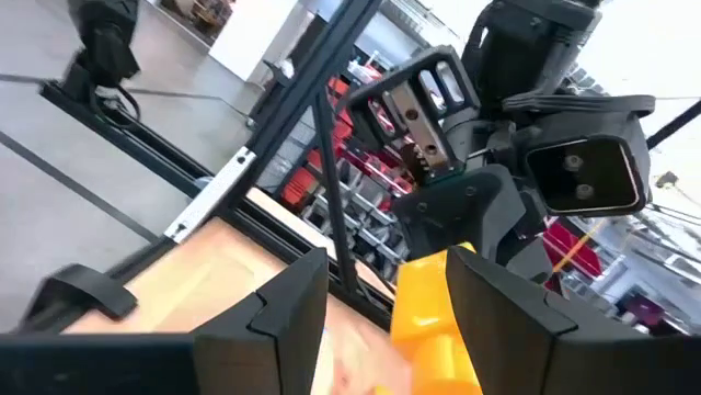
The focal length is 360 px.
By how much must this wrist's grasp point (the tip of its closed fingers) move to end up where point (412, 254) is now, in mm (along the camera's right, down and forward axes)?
(18, 7, 59)

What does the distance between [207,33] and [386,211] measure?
4.521 m

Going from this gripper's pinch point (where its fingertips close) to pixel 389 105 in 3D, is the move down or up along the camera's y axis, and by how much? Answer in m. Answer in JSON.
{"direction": "up", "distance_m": 0.063}

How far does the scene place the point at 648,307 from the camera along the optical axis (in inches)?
150.40

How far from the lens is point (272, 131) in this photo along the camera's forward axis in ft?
1.543

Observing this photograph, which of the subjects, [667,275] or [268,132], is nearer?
[268,132]

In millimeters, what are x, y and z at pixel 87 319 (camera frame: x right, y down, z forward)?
(-196, 89, 258)

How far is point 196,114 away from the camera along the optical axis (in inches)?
127.29

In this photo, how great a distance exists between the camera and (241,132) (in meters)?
3.677

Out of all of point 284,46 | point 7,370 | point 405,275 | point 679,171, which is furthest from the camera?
point 284,46

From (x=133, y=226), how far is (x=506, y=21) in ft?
6.060

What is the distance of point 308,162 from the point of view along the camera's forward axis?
2.556 m

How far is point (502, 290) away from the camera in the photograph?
73 millimetres

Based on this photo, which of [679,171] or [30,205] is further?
[679,171]

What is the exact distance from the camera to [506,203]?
15.9 cm

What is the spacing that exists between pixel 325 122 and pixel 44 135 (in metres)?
2.000

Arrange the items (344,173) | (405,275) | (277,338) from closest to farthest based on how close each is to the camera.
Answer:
(277,338) < (405,275) < (344,173)

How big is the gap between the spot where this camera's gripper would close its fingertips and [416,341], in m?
0.027

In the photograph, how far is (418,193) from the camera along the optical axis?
0.557ft

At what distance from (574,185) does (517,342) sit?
14.2 centimetres

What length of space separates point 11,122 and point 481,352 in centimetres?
234.1

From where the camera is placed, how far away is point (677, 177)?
3.071m

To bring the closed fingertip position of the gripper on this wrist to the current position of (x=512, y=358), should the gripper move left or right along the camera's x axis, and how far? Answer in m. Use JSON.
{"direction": "right", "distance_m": 0.021}

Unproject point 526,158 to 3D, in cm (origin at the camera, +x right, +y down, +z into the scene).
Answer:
(9.0, -2.1, 18.2)

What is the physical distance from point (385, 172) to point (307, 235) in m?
1.634

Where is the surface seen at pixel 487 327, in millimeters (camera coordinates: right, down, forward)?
(30, 29, 79)
